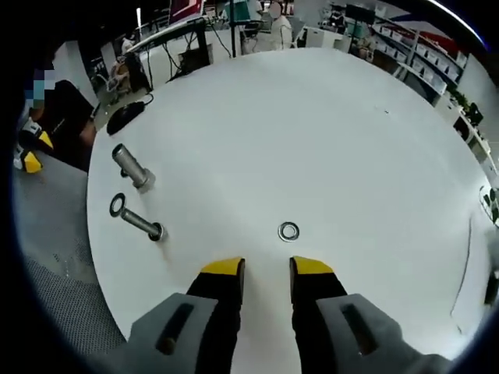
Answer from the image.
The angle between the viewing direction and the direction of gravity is 31 deg.
